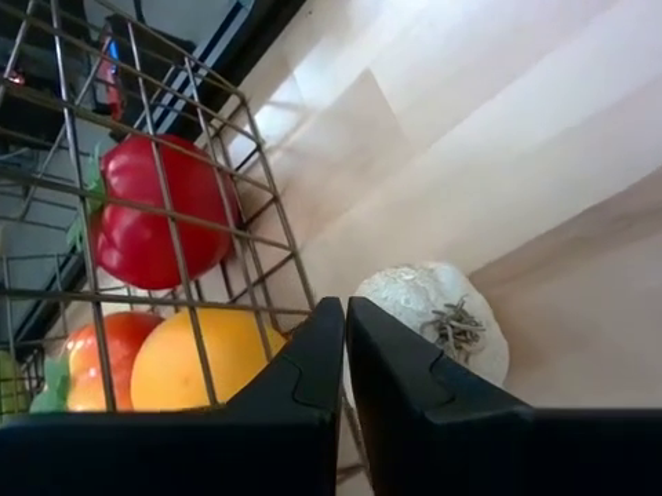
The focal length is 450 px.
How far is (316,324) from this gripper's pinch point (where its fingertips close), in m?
0.023

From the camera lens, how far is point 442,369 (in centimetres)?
7.1

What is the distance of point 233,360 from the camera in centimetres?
15.5

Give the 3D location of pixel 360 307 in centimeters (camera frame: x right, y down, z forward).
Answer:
(0.6, 1.3, 9.9)

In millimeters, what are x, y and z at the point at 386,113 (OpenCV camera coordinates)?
(20, -49, 166)

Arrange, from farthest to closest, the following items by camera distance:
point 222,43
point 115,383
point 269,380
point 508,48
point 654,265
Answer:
point 222,43 → point 115,383 → point 508,48 → point 654,265 → point 269,380

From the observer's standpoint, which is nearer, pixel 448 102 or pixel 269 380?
pixel 269 380

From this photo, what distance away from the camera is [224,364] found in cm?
15.3

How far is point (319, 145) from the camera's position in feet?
0.618

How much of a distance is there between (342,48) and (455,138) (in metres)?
0.066

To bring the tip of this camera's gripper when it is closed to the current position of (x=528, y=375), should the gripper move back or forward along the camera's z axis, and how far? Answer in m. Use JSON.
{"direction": "forward", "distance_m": 0.019}

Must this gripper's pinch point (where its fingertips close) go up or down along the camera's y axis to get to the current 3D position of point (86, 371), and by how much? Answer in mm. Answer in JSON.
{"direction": "down", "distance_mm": 34}

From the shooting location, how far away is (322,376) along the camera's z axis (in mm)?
68

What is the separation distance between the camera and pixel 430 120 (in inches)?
6.06

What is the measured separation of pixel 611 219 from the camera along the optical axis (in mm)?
118

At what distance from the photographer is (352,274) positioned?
17.4 centimetres

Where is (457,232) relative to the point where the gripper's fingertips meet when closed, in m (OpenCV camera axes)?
(0.034, -0.023, 0.036)

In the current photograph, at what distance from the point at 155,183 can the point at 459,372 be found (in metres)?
0.147

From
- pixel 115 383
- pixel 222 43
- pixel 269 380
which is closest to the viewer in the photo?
pixel 269 380

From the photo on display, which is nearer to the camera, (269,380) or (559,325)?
(269,380)

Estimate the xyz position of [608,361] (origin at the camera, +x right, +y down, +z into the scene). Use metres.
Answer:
(0.070, 0.029, 0.117)

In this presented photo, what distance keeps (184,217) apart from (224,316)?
0.127 feet

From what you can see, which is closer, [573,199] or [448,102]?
[573,199]

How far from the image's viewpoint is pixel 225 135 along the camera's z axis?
0.766ft

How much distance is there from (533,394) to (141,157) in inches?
6.43

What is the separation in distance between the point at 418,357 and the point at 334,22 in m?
0.155

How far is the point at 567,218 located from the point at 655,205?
2.0cm
